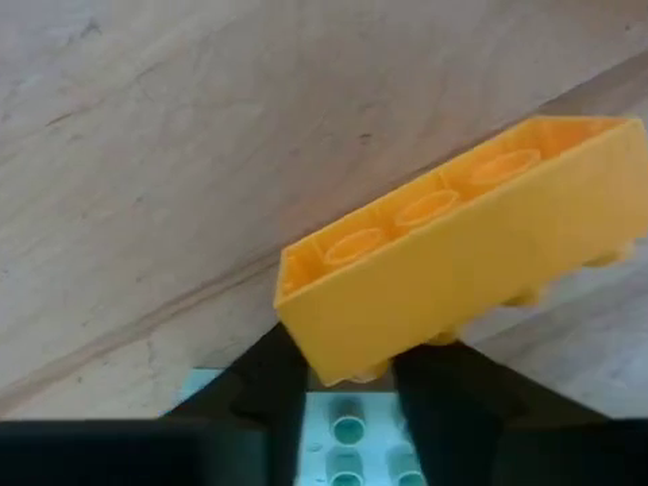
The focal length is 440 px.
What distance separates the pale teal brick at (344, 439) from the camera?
4.2 inches
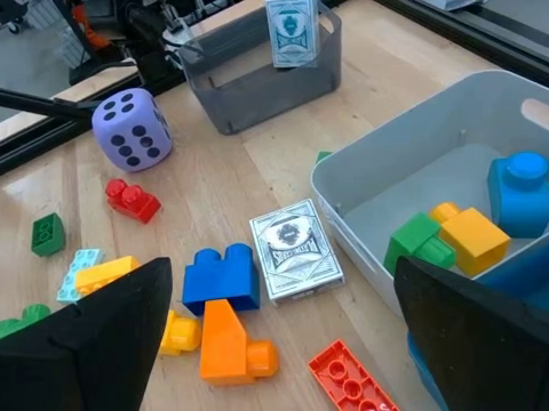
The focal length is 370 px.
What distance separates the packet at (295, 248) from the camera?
13.4 inches
